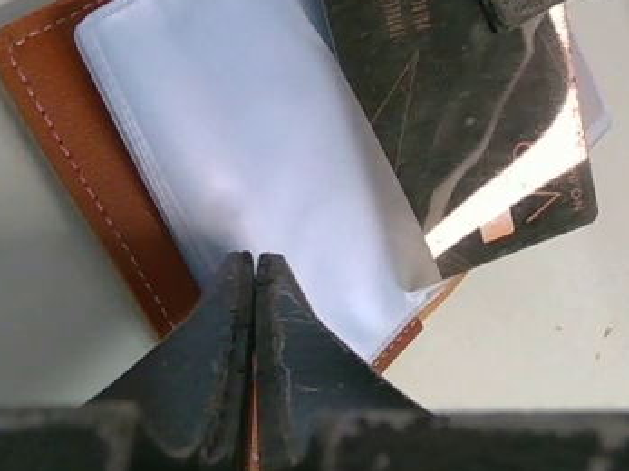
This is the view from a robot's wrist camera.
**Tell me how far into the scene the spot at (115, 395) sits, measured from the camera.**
approximately 8.4 centimeters

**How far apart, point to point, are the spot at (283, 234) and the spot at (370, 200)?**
approximately 2.5 centimeters

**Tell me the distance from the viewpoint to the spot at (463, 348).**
approximately 20.4 centimeters

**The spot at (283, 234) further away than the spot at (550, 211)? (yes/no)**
no

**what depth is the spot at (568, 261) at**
approximately 23.6 centimeters

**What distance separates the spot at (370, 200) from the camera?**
approximately 17.4 centimeters

